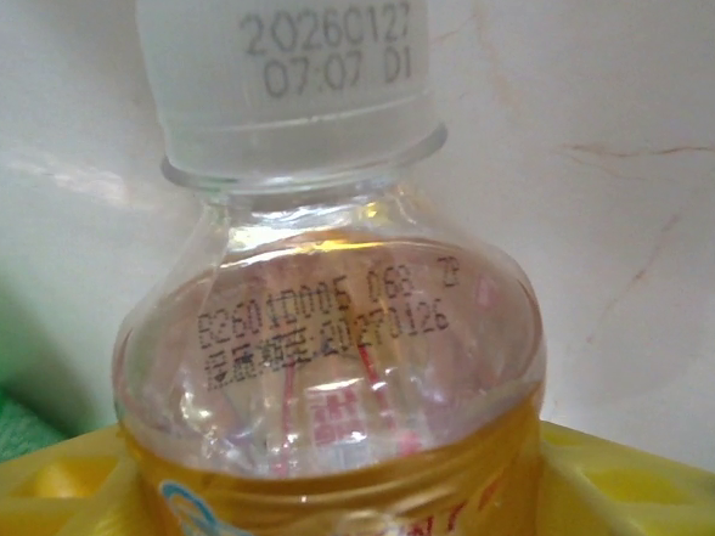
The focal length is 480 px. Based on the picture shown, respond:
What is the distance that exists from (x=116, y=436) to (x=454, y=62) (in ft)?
0.312

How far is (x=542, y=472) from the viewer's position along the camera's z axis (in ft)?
0.241

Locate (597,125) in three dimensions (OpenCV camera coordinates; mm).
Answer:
(54, -32, 108)

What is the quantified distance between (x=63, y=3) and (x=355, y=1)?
0.056 meters

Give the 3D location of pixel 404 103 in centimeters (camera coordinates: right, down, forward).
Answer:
(1.0, -3.4, 9.9)

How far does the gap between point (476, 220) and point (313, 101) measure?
49 mm

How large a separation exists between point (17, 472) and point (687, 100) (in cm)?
14.4

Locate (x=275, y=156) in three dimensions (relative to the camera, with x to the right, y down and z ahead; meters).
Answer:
(-0.017, -0.023, 0.099)

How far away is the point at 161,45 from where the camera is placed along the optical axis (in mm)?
91

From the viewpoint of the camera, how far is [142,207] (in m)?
0.110

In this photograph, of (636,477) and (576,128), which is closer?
(636,477)

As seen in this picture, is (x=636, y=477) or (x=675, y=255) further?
(x=675, y=255)

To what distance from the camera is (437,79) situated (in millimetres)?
101

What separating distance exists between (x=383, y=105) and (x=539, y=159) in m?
0.040

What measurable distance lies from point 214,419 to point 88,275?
74 mm

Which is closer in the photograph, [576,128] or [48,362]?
[576,128]

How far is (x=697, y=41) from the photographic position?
0.101m

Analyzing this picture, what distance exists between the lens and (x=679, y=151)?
113 mm

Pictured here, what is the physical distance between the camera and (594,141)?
11.0 cm

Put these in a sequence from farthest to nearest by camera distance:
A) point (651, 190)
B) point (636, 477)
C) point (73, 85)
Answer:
1. point (651, 190)
2. point (73, 85)
3. point (636, 477)

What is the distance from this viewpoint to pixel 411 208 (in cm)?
11.3

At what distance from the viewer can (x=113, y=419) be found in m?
0.143

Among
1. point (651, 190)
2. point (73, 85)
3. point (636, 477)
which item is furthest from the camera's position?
point (651, 190)
